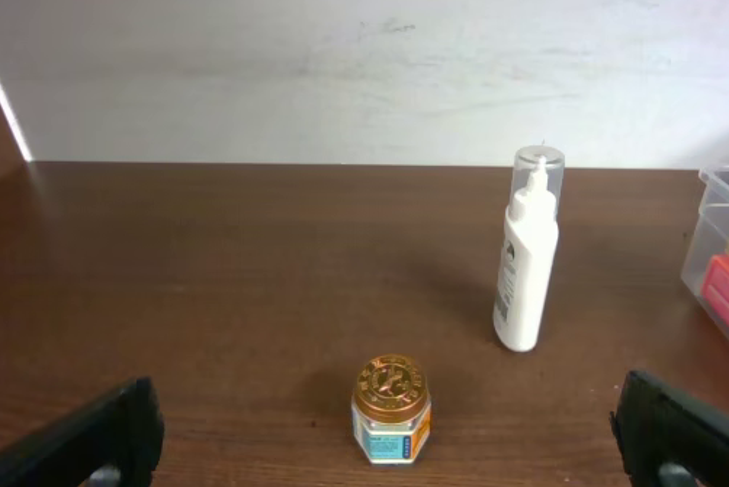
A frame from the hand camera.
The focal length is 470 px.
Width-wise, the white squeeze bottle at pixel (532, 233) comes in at 3.3 centimeters.
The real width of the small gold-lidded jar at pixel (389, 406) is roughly 4.2 centimeters.
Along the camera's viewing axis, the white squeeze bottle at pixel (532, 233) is 29.5 centimeters out.
